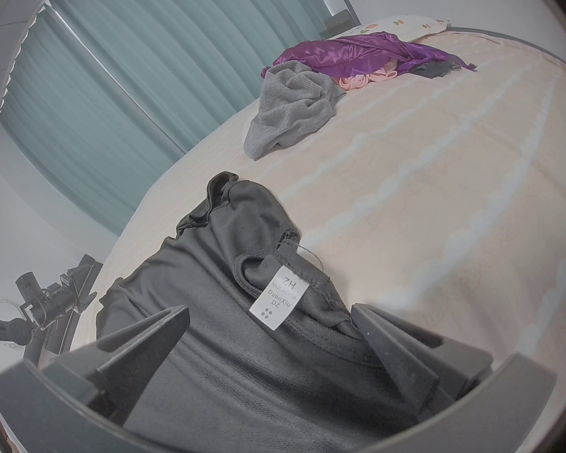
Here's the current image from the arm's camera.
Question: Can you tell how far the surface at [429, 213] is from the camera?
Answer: 112mm

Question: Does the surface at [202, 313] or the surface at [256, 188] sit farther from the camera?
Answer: the surface at [256, 188]

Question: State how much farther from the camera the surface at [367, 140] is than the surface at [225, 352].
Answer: 70mm

